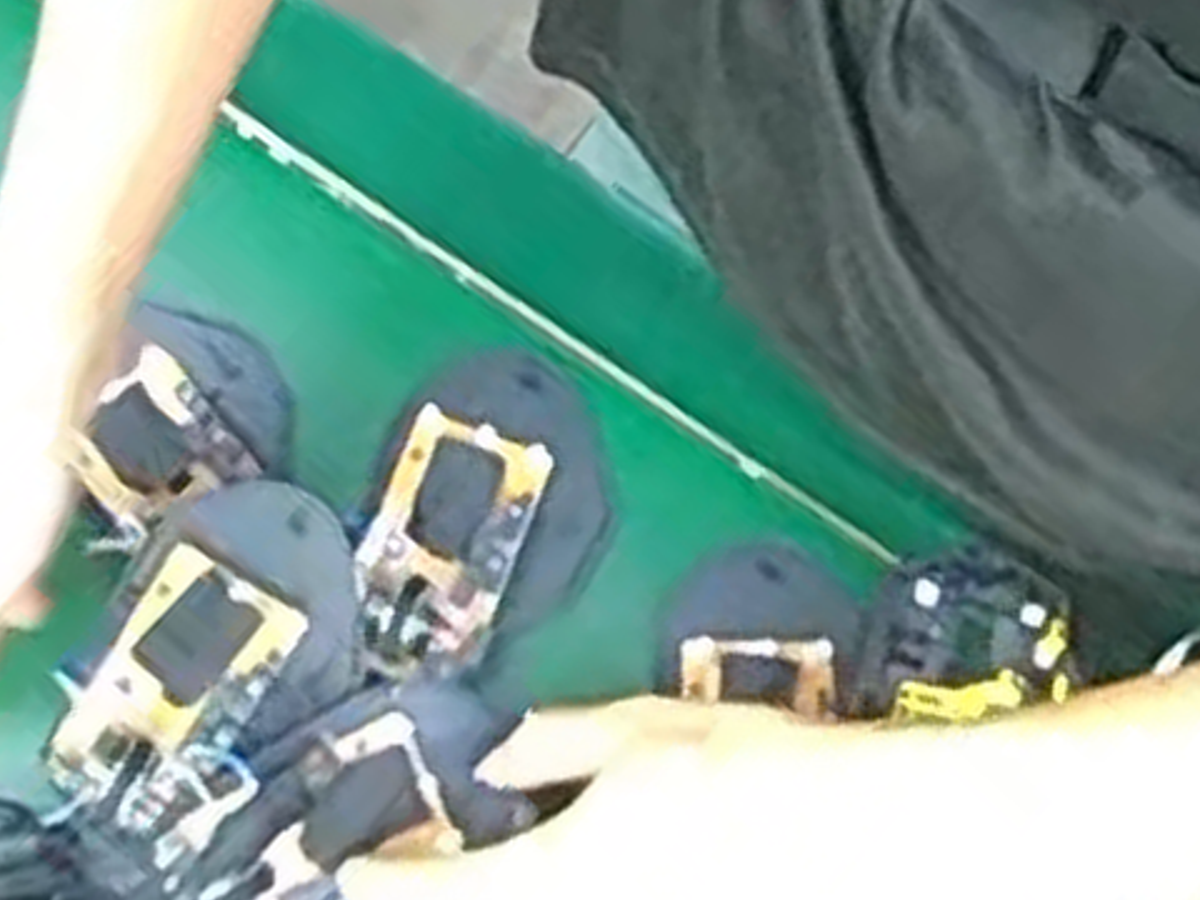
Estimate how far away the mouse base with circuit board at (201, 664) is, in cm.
56.4
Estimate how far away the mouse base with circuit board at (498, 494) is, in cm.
59.4
